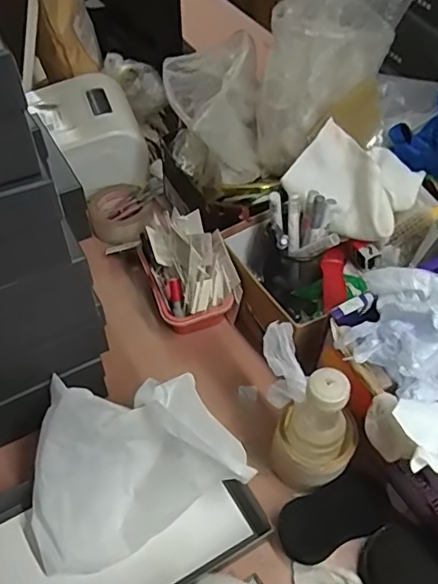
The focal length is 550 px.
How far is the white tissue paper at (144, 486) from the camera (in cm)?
59.4
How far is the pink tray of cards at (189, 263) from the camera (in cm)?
77.0
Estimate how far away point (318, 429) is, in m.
0.546
